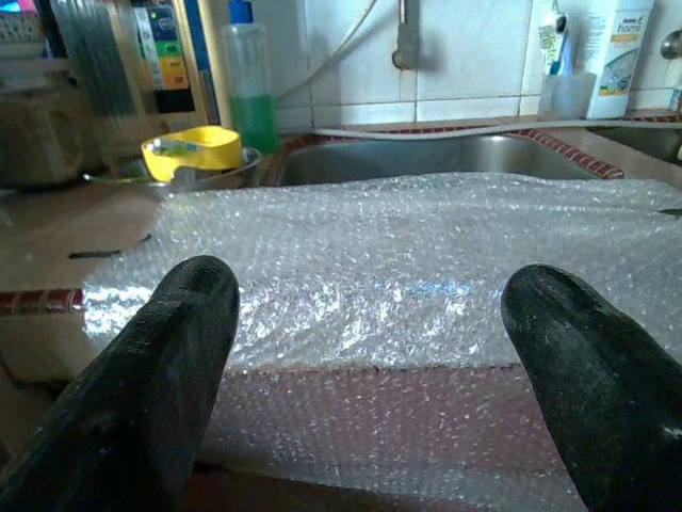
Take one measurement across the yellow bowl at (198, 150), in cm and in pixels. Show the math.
True size ≈ 10.5 cm
Edges: (145, 162), (240, 142)
Apparent size = sqrt((240 - 145)^2 + (162 - 142)^2) = 97 px
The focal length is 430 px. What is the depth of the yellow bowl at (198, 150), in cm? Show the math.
Distance = focal length * true size / apparent size = 430 * 10.5 / 97 = 46.5 cm
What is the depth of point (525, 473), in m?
0.360
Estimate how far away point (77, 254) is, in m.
0.378
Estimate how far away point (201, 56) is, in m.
0.589
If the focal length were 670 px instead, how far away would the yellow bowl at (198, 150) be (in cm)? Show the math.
Distance = focal length * true size / apparent size = 670 * 10.5 / 97 = 72.5 cm
